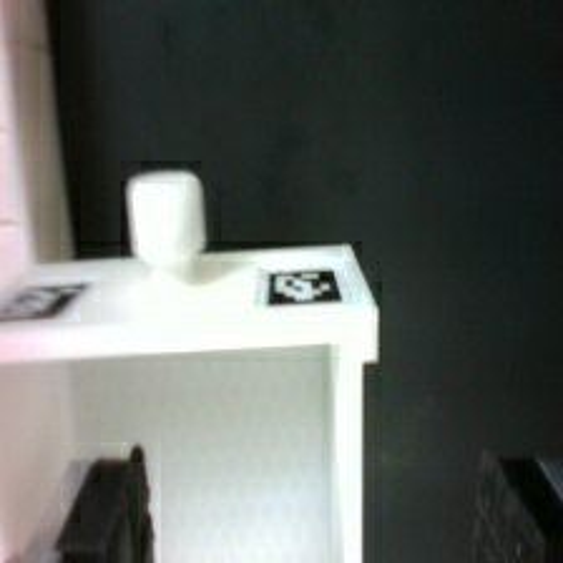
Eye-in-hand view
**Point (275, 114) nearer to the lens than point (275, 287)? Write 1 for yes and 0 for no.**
0

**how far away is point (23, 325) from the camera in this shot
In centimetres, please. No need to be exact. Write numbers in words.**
Ten centimetres

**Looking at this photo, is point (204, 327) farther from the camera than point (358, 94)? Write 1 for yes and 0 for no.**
0

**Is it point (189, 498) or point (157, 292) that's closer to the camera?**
Point (157, 292)

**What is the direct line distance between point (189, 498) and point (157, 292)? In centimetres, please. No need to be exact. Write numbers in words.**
Six centimetres

